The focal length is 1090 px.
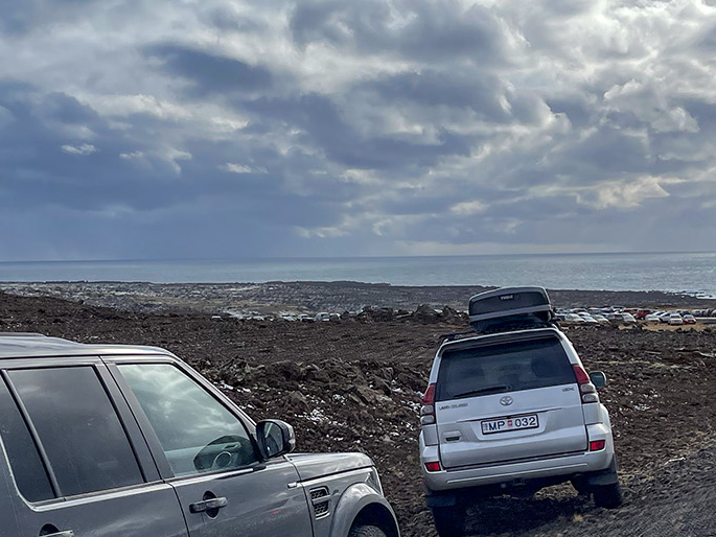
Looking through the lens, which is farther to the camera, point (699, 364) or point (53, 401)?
point (699, 364)

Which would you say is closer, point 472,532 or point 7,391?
point 7,391

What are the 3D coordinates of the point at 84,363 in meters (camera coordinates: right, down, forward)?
(-1.19, 0.42, 4.80)

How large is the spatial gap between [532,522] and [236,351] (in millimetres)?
20880

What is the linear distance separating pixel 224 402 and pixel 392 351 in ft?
90.0

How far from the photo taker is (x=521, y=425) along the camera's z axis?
10.0 m

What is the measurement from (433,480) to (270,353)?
1969cm

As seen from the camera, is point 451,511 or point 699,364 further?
point 699,364

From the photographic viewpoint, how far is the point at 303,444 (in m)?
14.5

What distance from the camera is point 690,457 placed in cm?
1415

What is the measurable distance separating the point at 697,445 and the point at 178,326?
26271 mm

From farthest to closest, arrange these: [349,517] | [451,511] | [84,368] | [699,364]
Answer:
[699,364], [451,511], [349,517], [84,368]

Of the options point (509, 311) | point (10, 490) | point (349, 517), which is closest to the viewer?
point (10, 490)

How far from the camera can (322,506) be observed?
573 centimetres

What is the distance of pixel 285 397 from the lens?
1634cm

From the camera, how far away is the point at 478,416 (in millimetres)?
10041

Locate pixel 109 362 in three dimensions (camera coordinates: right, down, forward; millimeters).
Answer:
(-1119, 430, 4965)

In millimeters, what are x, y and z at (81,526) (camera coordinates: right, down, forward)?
(-1045, 979, 4112)

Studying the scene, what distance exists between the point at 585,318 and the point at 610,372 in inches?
1426

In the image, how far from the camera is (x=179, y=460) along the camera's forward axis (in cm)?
493

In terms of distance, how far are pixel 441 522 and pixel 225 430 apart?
528 cm

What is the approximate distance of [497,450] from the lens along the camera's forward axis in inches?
392

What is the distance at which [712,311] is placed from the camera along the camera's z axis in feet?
246
